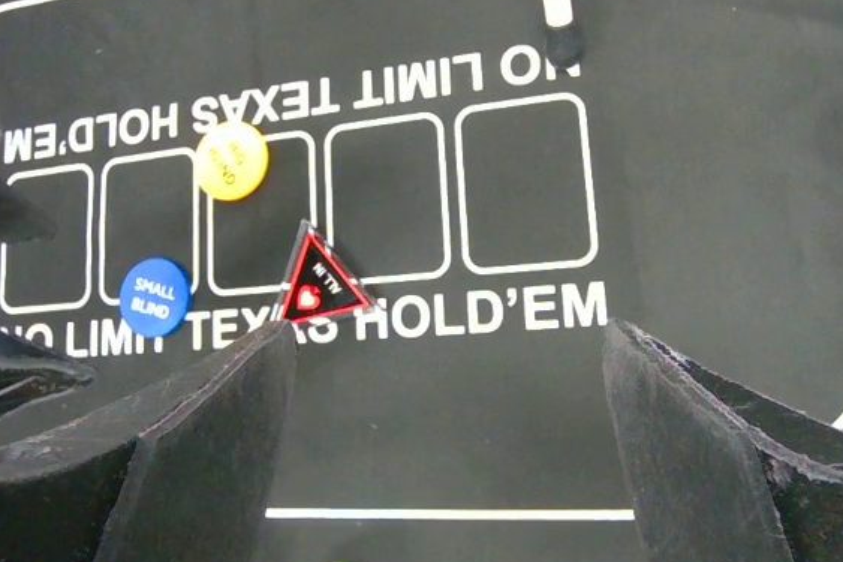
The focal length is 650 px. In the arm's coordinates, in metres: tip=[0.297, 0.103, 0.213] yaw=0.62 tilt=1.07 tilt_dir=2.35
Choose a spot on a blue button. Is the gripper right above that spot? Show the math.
Blue button: pixel (154, 288)
Spot straight below the gripper: (549, 395)
Offset right in the picture ≈ -0.236 m
Offset up in the picture ≈ 0.062 m
Picture right, in the arm's axes = (cos(yaw), sin(yaw)) = (cos(0.62), sin(0.62)) = (0.814, 0.581)
Picture up, in the arm's axes = (-sin(yaw), cos(yaw)) = (-0.581, 0.814)
Move = offset right × picture right + offset up × picture up = -0.236 × (0.814, 0.581) + 0.062 × (-0.581, 0.814) = (-0.228, -0.087) m
New position = tip + move = (0.297, 0.103) + (-0.228, -0.087) = (0.069, 0.016) m
Length of the move = √((-0.228)² + (-0.087)²) = 0.244 m
Lined up (within 0.02 m)? 0.244 ≥ 0.02, so no
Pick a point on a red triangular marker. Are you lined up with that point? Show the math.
Red triangular marker: pixel (321, 291)
Spot straight below the gripper: (549, 395)
Offset right in the picture ≈ -0.124 m
Offset up in the picture ≈ 0.057 m
Picture right, in the arm's axes = (cos(yaw), sin(yaw)) = (cos(0.62), sin(0.62)) = (0.814, 0.581)
Picture up, in the arm's axes = (-sin(yaw), cos(yaw)) = (-0.581, 0.814)
Move = offset right × picture right + offset up × picture up = -0.124 × (0.814, 0.581) + 0.057 × (-0.581, 0.814) = (-0.134, -0.026) m
New position = tip + move = (0.297, 0.103) + (-0.134, -0.026) = (0.163, 0.077) m
Length of the move = √((-0.134)² + (-0.026)²) = 0.136 m
Lined up (within 0.02 m)? 0.136 ≥ 0.02, so no
